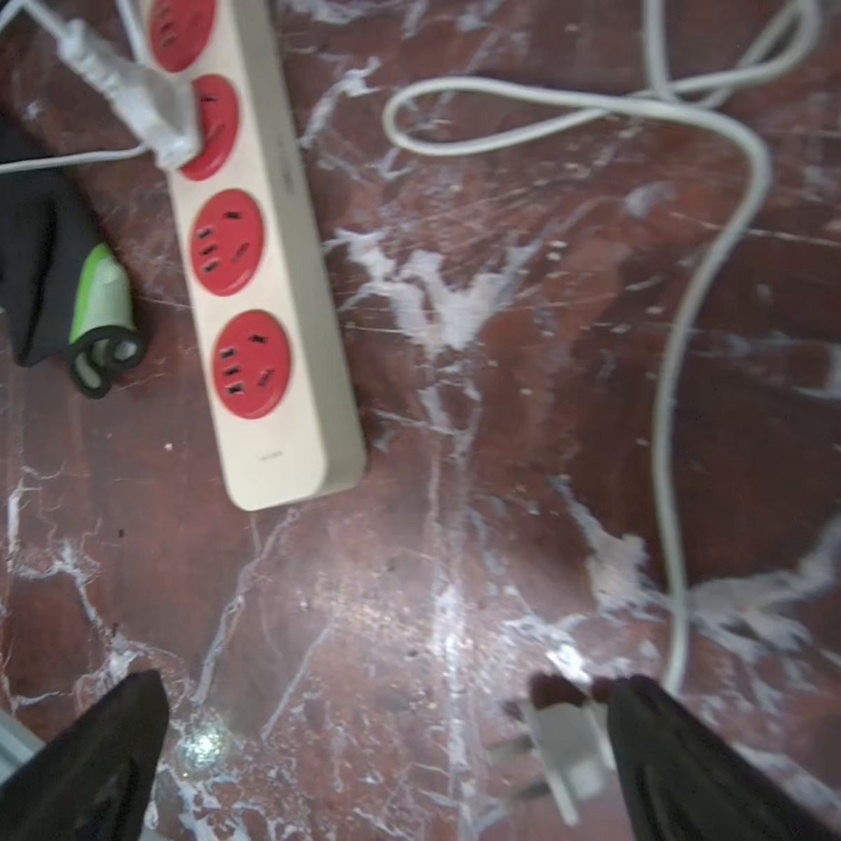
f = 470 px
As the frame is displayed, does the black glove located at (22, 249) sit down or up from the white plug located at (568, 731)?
Up
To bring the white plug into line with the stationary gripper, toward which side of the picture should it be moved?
Left
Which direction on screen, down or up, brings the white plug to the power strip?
Up
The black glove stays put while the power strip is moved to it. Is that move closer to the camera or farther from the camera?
Farther
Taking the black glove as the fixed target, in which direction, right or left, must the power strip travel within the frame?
Left
